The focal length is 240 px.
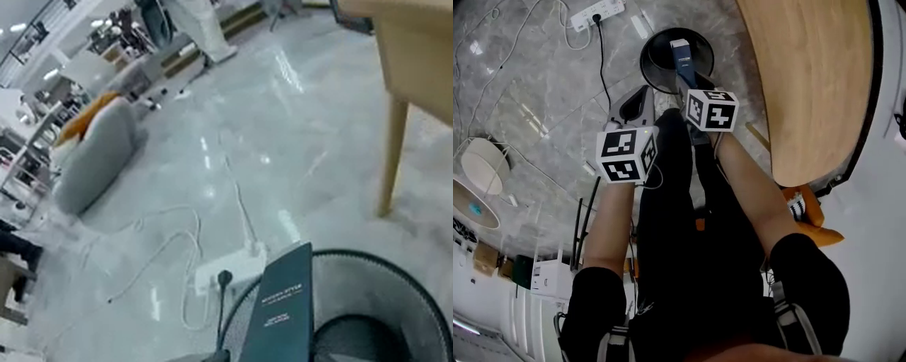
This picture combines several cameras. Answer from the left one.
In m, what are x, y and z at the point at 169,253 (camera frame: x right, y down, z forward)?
(-0.200, 0.241, 0.797)

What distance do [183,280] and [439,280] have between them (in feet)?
2.149

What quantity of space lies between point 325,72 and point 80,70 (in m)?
2.147

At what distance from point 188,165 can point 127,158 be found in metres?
0.775

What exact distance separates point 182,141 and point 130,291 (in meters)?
0.822

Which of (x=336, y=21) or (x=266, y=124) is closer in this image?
(x=266, y=124)

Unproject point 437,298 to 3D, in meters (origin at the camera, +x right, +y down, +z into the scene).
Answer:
(0.371, 0.191, 0.282)

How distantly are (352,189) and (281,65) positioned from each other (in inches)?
40.97

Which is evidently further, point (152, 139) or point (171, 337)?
point (152, 139)

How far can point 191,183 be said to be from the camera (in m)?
0.996

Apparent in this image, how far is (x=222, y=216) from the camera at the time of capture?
0.761 m

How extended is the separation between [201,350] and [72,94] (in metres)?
3.998

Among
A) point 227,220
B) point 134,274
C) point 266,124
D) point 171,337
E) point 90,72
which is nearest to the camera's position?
point 171,337

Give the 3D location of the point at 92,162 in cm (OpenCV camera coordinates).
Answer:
(-84.6, -14.3, 149.3)

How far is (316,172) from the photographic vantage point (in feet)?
2.136

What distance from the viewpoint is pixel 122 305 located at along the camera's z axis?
0.781 metres

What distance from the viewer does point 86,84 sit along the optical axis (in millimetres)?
2088

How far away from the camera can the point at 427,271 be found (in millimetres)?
325

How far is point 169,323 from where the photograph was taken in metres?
0.604

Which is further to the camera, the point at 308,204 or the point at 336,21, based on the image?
the point at 336,21

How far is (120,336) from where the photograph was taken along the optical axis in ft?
2.269

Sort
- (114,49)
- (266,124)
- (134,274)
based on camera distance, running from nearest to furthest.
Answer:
(134,274)
(266,124)
(114,49)

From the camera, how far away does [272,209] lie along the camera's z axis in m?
0.655
